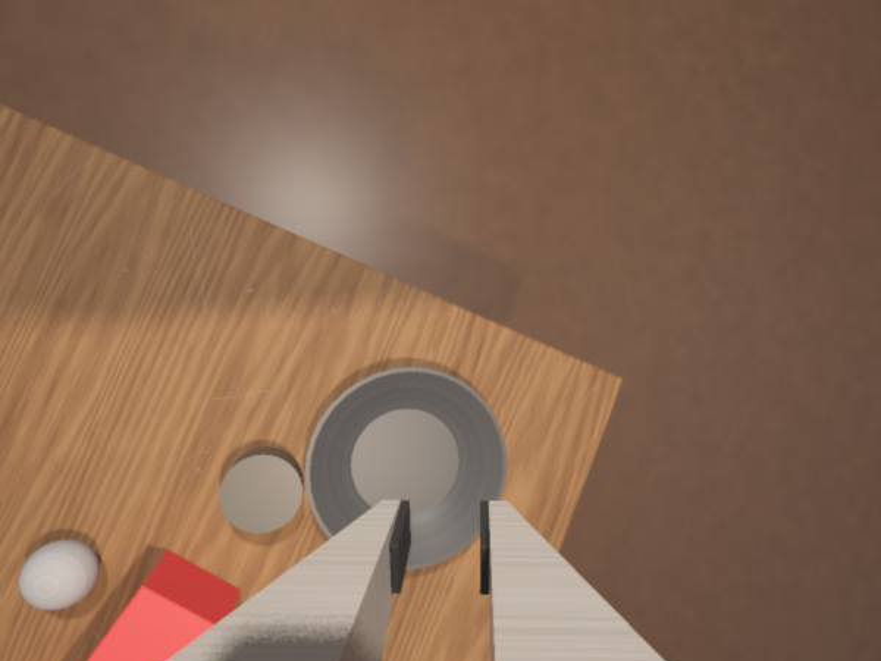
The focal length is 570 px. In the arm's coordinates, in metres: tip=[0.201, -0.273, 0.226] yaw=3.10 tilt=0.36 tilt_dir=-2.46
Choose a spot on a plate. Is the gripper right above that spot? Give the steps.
Plate: at (408, 457)
Spot straight below the gripper: (358, 398)
Gap right in the picture ≈ 0.037 m
Gap up in the picture ≈ -0.046 m
Picture right, in the arm's axes = (cos(yaw), sin(yaw)) = (cos(3.10), sin(3.10)) = (-0.999, 0.042)
Picture up, in the arm's axes = (-sin(yaw), cos(yaw)) = (-0.042, -0.999)
Move = gap right · picture right + gap up · picture up = 0.037 · (-0.999, 0.042) + (-0.046) · (-0.042, -0.999) = (-0.035, 0.048) m
New position = tip + move = (0.201, -0.273) + (-0.035, 0.048) = (0.166, -0.225) m
Length of the move = √((-0.035)² + 0.048²) = 0.059 m
Lined up (within 0.02 m)? 0.059 ≥ 0.02, so no
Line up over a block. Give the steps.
Block: at (159, 622)
Spot straight below the gripper: (358, 398)
Gap right in the picture ≈ -0.114 m
Gap up in the picture ≈ -0.120 m
Picture right, in the arm's axes = (cos(yaw), sin(yaw)) = (cos(3.10), sin(3.10)) = (-0.999, 0.042)
Picture up, in the arm's axes = (-sin(yaw), cos(yaw)) = (-0.042, -0.999)
Move = gap right · picture right + gap up · picture up = -0.114 · (-0.999, 0.042) + (-0.120) · (-0.042, -0.999) = (0.119, 0.115) m
New position = tip + move = (0.201, -0.273) + (0.119, 0.115) = (0.320, -0.158) m
Length of the move = √(0.119² + 0.115²) = 0.165 m
Lined up before the move (within 0.02 m)? 0.165 ≥ 0.02, so no
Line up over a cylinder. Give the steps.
Cylinder: at (262, 489)
Spot straight below the gripper: (358, 398)
Gap right in the picture ≈ -0.062 m
Gap up in the picture ≈ -0.056 m
Picture right, in the arm's axes = (cos(yaw), sin(yaw)) = (cos(3.10), sin(3.10)) = (-0.999, 0.042)
Picture up, in the arm's axes = (-sin(yaw), cos(yaw)) = (-0.042, -0.999)
Move = gap right · picture right + gap up · picture up = -0.062 · (-0.999, 0.042) + (-0.056) · (-0.042, -0.999) = (0.064, 0.053) m
New position = tip + move = (0.201, -0.273) + (0.064, 0.053) = (0.265, -0.220) m
Length of the move = √(0.064² + 0.053²) = 0.083 m
Lined up before the move (within 0.02 m)? 0.083 ≥ 0.02, so no
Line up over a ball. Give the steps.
Ball: at (59, 575)
Spot straight below the gripper: (358, 398)
Gap right in the picture ≈ -0.172 m
Gap up in the picture ≈ -0.096 m
Picture right, in the arm's axes = (cos(yaw), sin(yaw)) = (cos(3.10), sin(3.10)) = (-0.999, 0.042)
Picture up, in the arm's axes = (-sin(yaw), cos(yaw)) = (-0.042, -0.999)
Move = gap right · picture right + gap up · picture up = -0.172 · (-0.999, 0.042) + (-0.096) · (-0.042, -0.999) = (0.176, 0.089) m
New position = tip + move = (0.201, -0.273) + (0.176, 0.089) = (0.377, -0.184) m
Length of the move = √(0.176² + 0.089²) = 0.197 m
Lined up before the move (within 0.02 m)? 0.197 ≥ 0.02, so no
